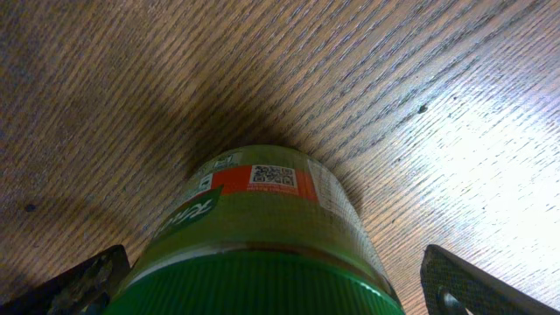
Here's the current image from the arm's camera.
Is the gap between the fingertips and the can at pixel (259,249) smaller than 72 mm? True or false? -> True.
